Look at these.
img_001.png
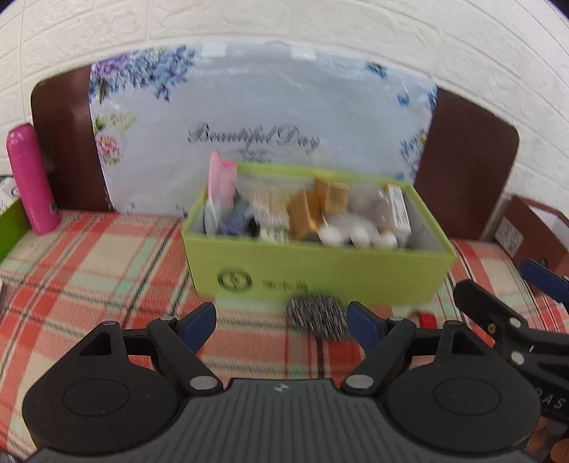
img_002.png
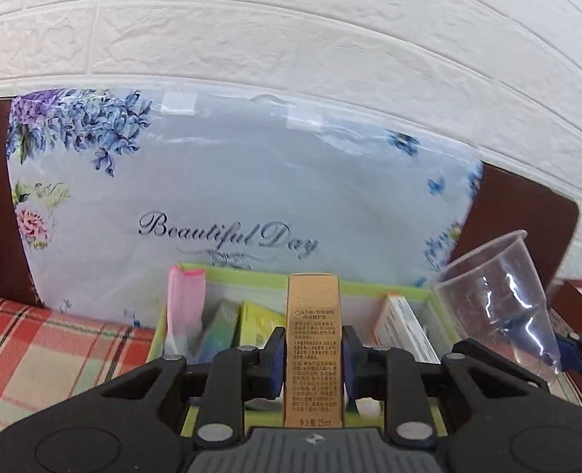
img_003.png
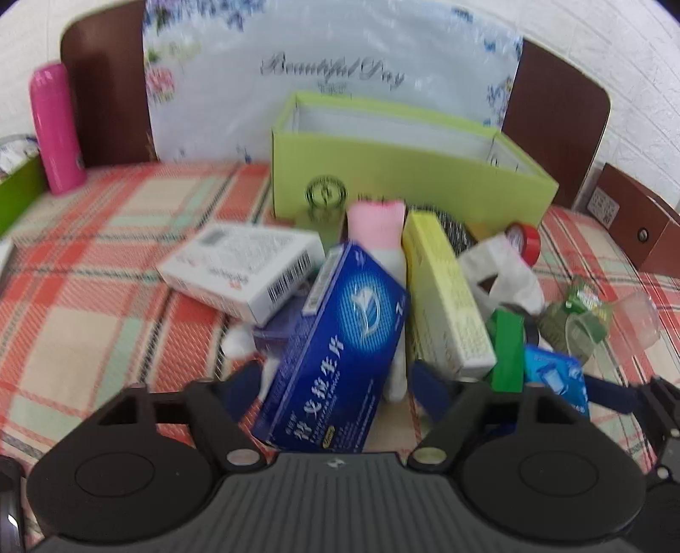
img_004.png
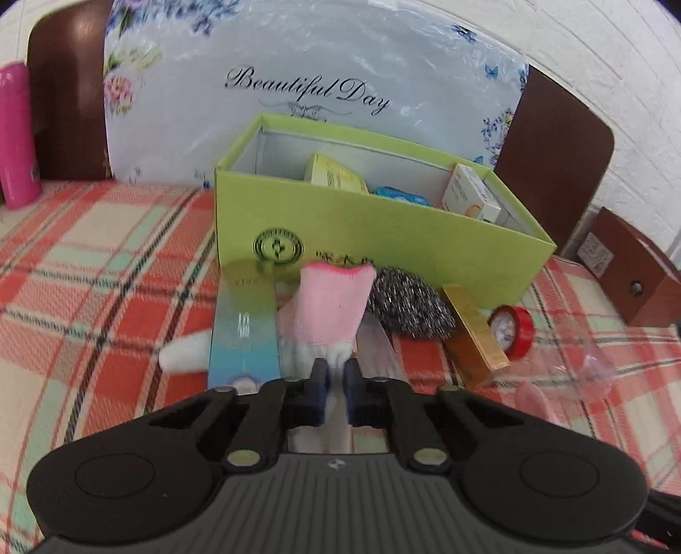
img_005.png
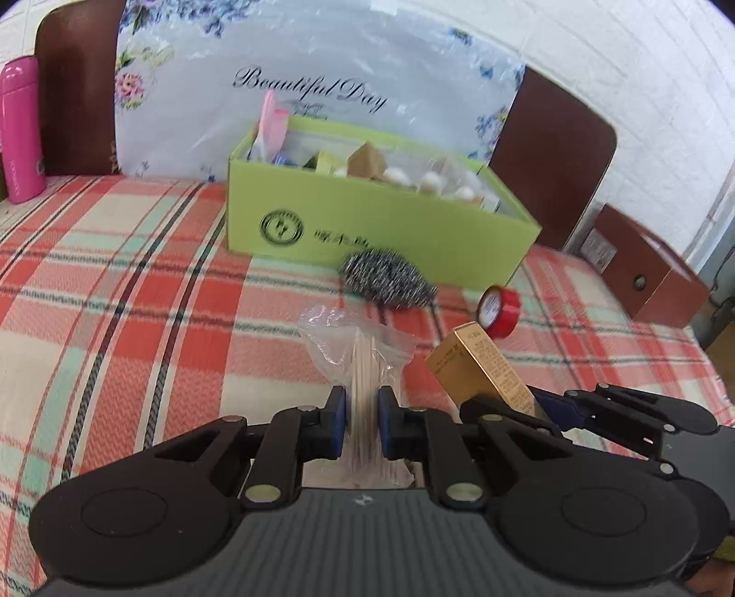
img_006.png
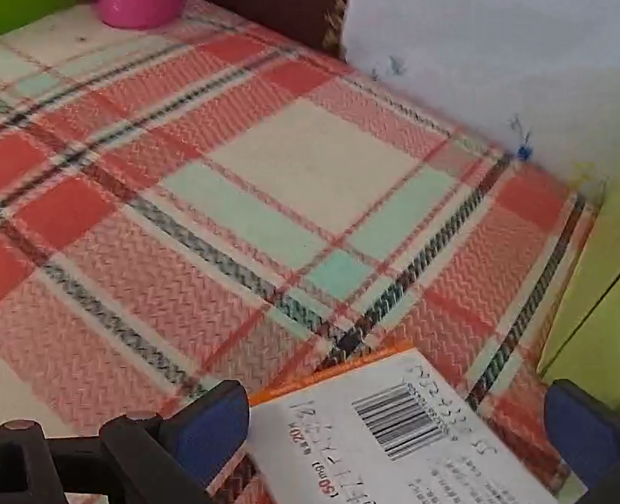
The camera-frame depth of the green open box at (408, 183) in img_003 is 25.9 cm.
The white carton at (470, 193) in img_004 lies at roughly 27.7 cm from the camera.
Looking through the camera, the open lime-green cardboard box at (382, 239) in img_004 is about 22.3 cm away.
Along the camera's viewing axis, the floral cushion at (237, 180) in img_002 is 29.3 cm out.
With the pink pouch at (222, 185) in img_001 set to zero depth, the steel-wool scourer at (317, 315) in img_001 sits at -6.2 cm.
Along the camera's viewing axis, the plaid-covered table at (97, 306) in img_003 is 19.8 cm out.
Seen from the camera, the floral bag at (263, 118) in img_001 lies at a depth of 30.8 cm.
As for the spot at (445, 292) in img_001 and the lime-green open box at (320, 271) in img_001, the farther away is the spot at (445, 292) in img_001.
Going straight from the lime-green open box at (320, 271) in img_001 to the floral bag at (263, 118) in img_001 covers 20.2 cm.
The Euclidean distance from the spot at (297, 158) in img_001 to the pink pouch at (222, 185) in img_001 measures 11.0 cm.
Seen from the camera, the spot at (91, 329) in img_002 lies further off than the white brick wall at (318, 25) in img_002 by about 8.1 cm.
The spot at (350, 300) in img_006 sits 22.3 cm from the camera.
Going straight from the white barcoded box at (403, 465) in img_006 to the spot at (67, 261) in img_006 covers 15.3 cm.
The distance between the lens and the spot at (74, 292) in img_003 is 20.1 cm.
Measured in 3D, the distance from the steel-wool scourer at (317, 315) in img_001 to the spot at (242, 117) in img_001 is 25.0 cm.
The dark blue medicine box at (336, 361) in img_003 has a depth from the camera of 14.7 cm.
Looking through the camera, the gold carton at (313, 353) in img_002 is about 13.1 cm away.
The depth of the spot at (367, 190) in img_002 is 30.7 cm.
